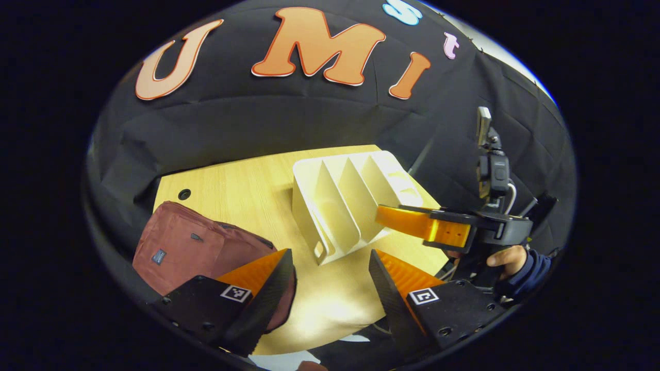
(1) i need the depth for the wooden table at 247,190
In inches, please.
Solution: The wooden table at 247,190 sits about 19.5 in away.
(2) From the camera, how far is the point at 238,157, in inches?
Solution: Looks like 21.1 in.
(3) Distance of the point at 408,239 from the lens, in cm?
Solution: Roughly 46.5 cm from the viewpoint.
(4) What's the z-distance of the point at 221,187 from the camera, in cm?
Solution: 47.4 cm, roughly.
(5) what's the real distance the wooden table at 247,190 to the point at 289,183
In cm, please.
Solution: Somewhere around 14.8 cm.
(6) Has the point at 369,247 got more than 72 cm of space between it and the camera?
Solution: no
